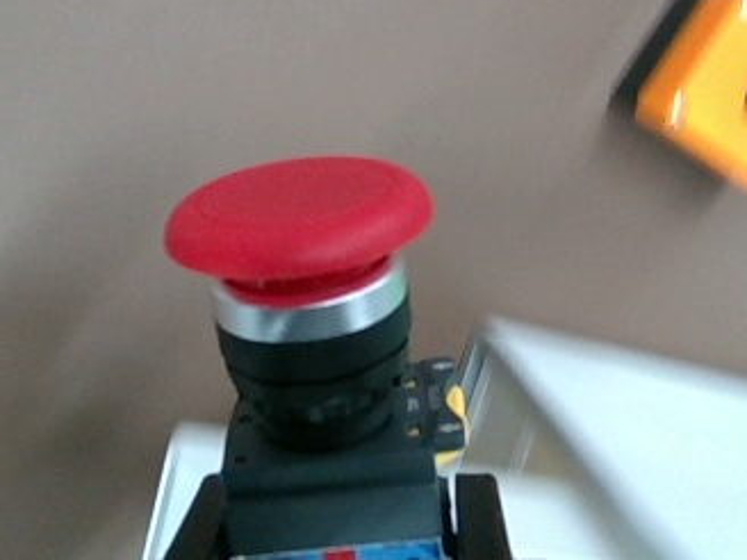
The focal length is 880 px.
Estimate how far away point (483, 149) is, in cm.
45.7
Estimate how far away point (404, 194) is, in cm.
13.5
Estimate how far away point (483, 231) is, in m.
0.468
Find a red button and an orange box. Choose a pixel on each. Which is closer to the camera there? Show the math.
Red button: pixel (297, 231), depth ≈ 12.5 cm
Orange box: pixel (736, 80), depth ≈ 40.9 cm
Depths: 12.5 < 40.9
Closer: red button
